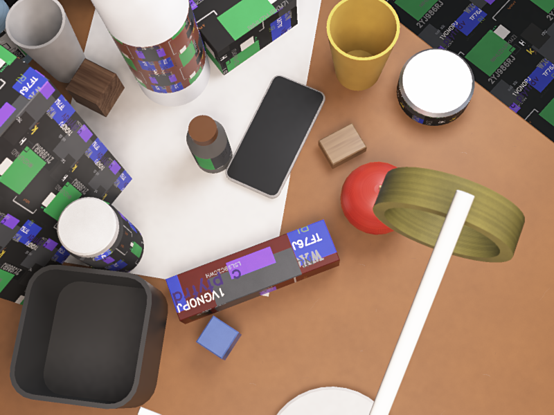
### Which one is more distant from the lens: the block seen at 342,146 or the jar seen at 100,235? Answer in a sentence.
Between the block seen at 342,146 and the jar seen at 100,235, the greater distance from the camera belongs to the block.

### Which one is more distant from the lens: pixel 401,14 or the box seen at 253,272? Answer in a sentence.
Between pixel 401,14 and the box seen at 253,272, the greater distance from the camera belongs to pixel 401,14.

### Which one is more distant from the lens: pixel 143,32 or pixel 85,26? Answer in a sentence.
Between pixel 143,32 and pixel 85,26, the greater distance from the camera belongs to pixel 85,26.

### Where along the depth axis is pixel 110,362, counting from the camera in mm? Answer in a sentence.
Judging by eye, pixel 110,362 is 810 millimetres from the camera.

### Looking at this photo, what's the depth of pixel 397,26 in mm? Answer in a sentence.
The depth at pixel 397,26 is 780 millimetres.

